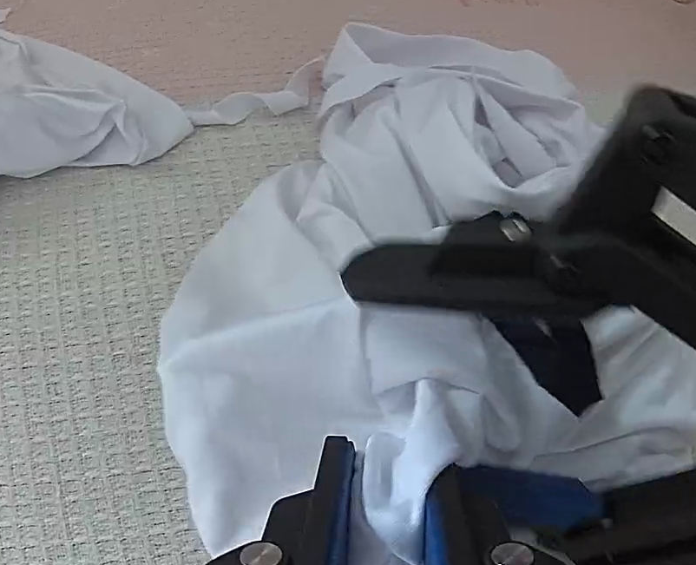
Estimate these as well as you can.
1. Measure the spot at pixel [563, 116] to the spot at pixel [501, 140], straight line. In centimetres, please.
4.7
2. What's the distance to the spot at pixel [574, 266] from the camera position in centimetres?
8.9
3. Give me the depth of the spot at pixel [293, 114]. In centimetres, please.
29.1
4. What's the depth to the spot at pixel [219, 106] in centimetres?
27.1
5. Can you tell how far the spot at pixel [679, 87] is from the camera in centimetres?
44.9
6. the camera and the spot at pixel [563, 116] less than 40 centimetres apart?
Yes
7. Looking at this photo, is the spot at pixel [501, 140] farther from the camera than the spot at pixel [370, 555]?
Yes
